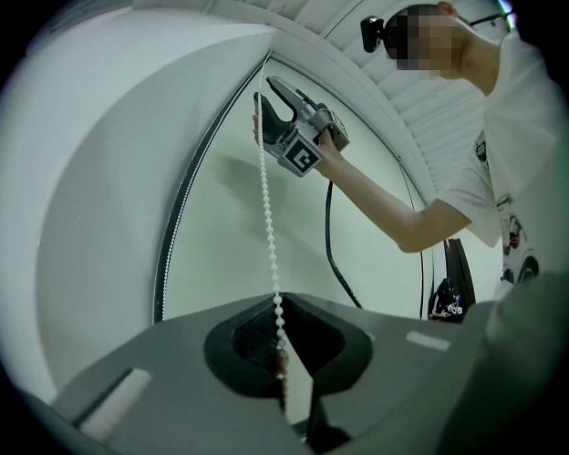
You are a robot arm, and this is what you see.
**Question:** What distance is there between the surface at (x=356, y=141) and the surface at (x=398, y=158)? I need it in cm. Answer in JSON.
**Answer:** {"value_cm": 103.3}

**Question:** I want to know how far the surface at (x=380, y=194) is from the camera. I need it in cm. Answer in JSON.
**Answer:** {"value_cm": 22.4}

**Question:** Of the surface at (x=384, y=200) and the surface at (x=356, y=141), is the latter farther from the camera? Answer in JSON.
**Answer:** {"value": true}

**Question:** what depth is the surface at (x=394, y=149) at
I need it in cm. Answer in JSON.
**Answer:** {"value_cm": 110.7}

**Question:** Which of the surface at (x=398, y=158) and the surface at (x=377, y=196) is the camera farther from? Answer in JSON.
**Answer:** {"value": "surface at (x=398, y=158)"}

